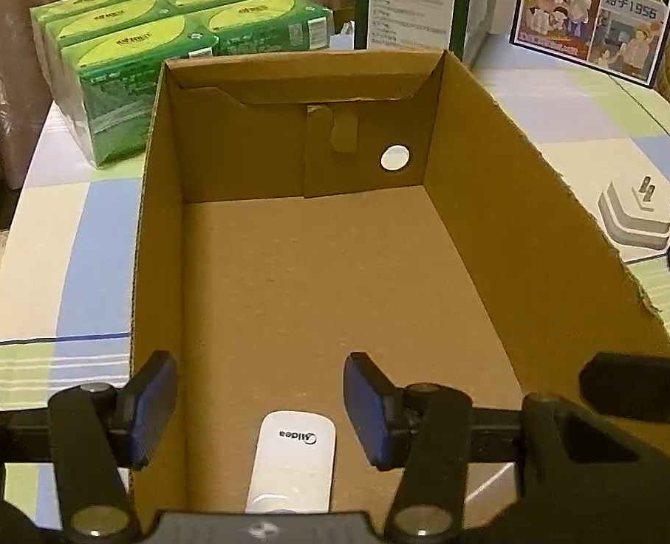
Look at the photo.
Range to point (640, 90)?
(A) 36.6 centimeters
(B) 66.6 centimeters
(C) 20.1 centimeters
(B) 66.6 centimeters
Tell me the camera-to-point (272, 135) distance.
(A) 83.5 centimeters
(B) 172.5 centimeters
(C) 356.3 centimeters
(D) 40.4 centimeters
(D) 40.4 centimeters
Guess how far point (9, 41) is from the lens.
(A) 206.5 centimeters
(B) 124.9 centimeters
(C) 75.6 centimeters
(B) 124.9 centimeters
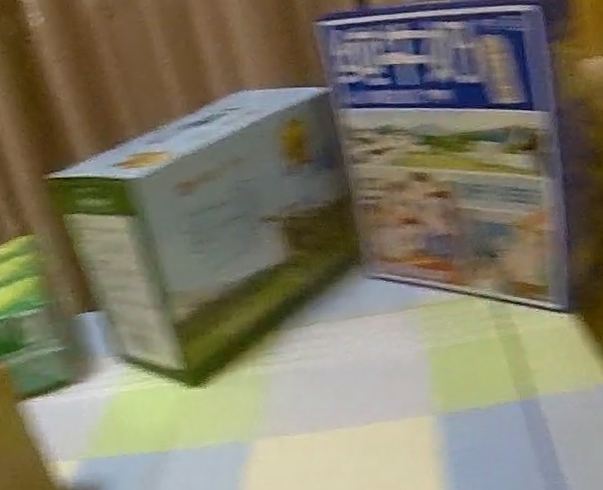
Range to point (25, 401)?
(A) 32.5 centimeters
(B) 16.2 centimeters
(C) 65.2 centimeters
(C) 65.2 centimeters
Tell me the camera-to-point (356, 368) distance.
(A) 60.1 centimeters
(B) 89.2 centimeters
(A) 60.1 centimeters
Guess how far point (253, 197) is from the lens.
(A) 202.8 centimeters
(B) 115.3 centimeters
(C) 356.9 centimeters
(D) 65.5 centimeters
(D) 65.5 centimeters
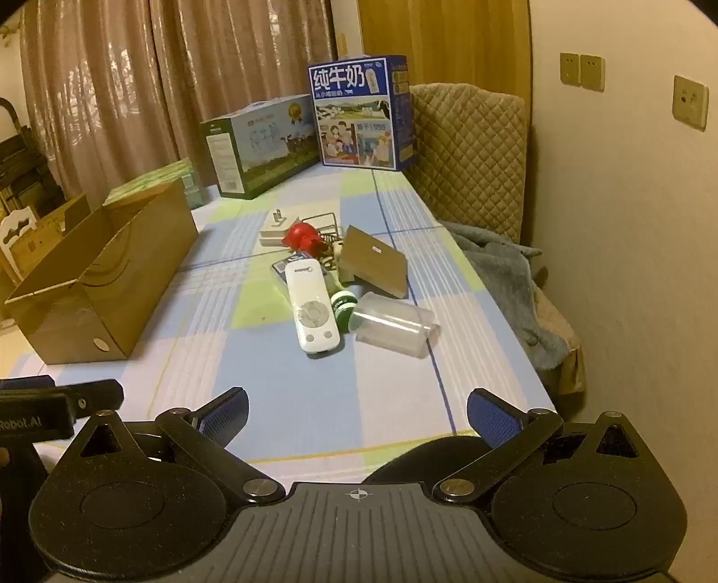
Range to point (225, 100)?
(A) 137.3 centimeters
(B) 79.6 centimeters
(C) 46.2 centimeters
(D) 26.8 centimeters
(A) 137.3 centimeters
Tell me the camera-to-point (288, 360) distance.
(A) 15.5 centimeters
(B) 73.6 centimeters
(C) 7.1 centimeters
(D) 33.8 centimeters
(D) 33.8 centimeters
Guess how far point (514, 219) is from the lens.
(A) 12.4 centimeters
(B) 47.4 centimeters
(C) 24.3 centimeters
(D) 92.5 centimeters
(D) 92.5 centimeters
